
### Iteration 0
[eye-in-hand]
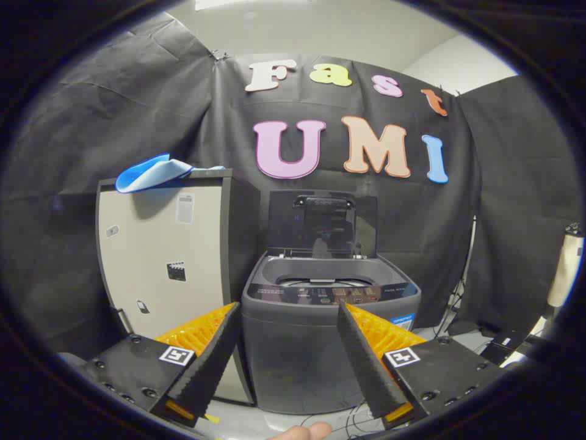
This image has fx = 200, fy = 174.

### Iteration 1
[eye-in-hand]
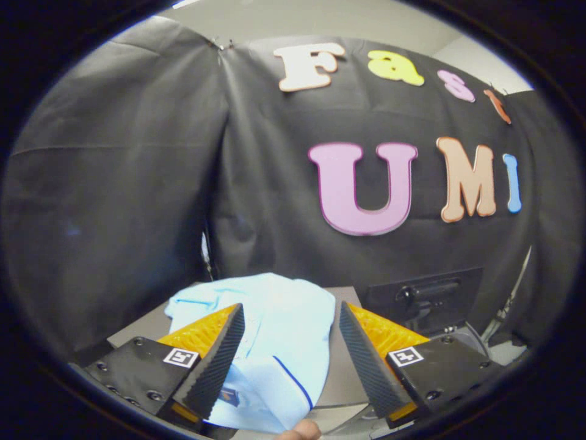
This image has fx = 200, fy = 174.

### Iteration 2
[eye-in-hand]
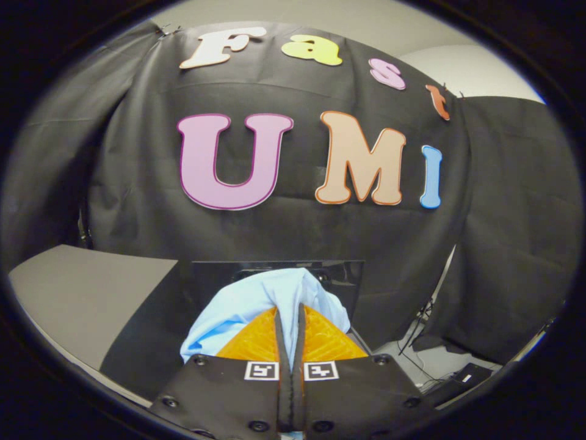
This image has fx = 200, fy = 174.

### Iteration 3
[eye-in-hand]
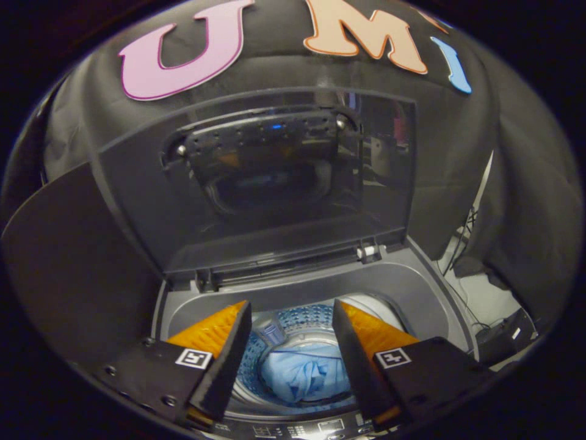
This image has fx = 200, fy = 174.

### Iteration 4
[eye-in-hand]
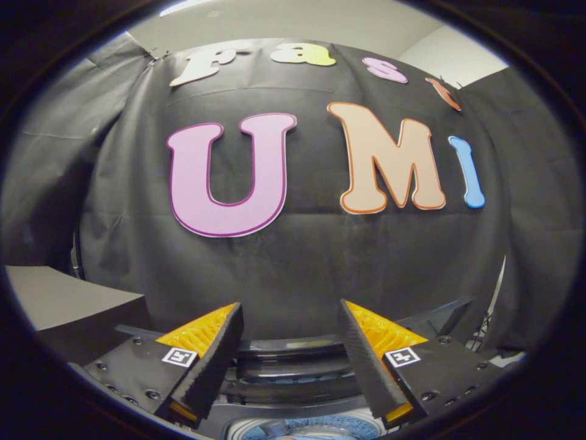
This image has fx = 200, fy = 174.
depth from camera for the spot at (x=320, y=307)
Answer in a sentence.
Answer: I'd estimate 15.2in.
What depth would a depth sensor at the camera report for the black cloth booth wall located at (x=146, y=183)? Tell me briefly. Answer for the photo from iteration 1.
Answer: Roughly 12.1in from the viewpoint.
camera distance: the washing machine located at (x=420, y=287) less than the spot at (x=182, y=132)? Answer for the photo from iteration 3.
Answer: No
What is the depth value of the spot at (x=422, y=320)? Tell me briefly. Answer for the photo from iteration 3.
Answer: Somewhere near 7.1in.
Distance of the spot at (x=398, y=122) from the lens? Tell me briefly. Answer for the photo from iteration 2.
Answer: Looks like 21.5in.
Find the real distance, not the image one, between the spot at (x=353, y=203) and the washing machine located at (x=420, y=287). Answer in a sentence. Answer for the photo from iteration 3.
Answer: That's roughly 6.0in.
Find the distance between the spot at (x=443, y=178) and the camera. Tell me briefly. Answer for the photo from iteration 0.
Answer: Roughly 30.6in.
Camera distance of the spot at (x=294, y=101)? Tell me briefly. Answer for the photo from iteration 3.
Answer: Maybe 5.6in.
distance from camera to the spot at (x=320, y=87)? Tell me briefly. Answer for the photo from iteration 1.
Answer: Depth: 19.4in.
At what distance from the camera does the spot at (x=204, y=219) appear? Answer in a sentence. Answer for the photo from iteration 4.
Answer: The depth is 15.2in.
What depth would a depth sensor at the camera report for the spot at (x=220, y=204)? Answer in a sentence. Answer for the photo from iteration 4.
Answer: The depth is 15.3in.
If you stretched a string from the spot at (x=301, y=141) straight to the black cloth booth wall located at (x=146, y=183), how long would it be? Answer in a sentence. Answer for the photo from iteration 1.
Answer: I'd say 16.7in.
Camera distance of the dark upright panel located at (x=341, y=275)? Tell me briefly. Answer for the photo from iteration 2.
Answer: Estimated at 15.7in.
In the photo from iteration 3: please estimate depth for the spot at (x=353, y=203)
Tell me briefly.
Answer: Roughly 8.6in.
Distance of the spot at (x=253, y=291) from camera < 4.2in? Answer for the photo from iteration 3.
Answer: No
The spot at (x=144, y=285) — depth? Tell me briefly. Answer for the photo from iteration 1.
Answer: Close to 11.4in.
